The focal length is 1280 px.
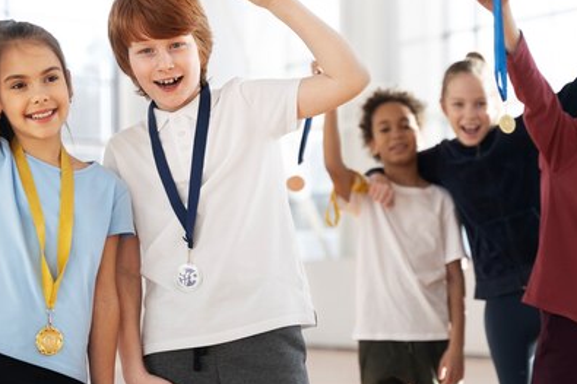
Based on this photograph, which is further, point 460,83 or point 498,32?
point 460,83

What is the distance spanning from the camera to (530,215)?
339 cm

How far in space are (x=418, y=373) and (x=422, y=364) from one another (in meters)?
0.03

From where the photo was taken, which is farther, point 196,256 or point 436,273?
point 436,273

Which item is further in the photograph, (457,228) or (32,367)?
(457,228)

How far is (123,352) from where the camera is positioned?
234cm

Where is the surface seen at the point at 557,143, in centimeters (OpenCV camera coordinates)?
(59, -11, 284)

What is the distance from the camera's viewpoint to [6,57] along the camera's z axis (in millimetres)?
2320

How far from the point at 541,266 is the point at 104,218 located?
3.51ft

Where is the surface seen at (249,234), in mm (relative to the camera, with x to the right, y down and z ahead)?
(-70, 75, 2266)

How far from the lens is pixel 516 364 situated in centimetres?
337

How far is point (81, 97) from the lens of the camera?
46.9 ft

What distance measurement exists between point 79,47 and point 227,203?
40.9 feet

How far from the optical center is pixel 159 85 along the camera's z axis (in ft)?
7.57

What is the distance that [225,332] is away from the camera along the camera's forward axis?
7.30 feet

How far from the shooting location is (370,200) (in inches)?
147

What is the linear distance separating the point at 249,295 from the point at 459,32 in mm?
8961

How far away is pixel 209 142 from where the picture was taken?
231cm

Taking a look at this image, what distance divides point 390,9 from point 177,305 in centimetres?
966

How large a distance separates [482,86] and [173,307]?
152 centimetres

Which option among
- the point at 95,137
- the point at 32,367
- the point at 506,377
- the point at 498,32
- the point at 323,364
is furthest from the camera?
the point at 95,137

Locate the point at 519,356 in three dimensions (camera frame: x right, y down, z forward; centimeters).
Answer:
(60, 43, 336)

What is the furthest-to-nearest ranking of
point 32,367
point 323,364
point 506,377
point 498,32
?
point 323,364, point 506,377, point 498,32, point 32,367
